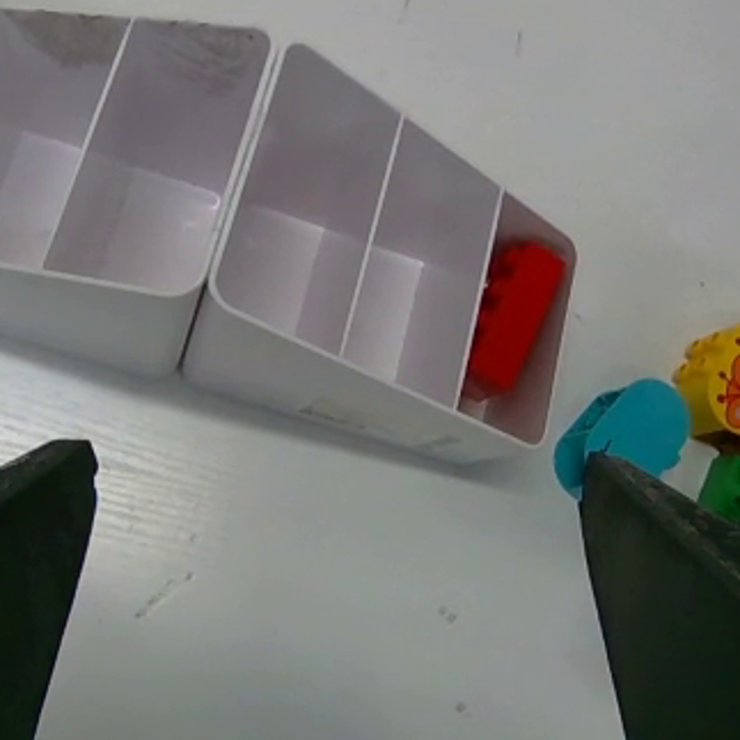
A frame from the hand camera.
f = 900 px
Prompt: Using clock directions with 12 straight ahead, is the red lego at (523, 278) nearer 9 o'clock or 3 o'clock for someone behind the camera facing the same way?
Response: 3 o'clock

Prompt: Suppose two grippers wait at opposite side edges of the image. Which one, left or right, has the shorter reach to the white plastic divided tray at (26, 175)?
Response: left

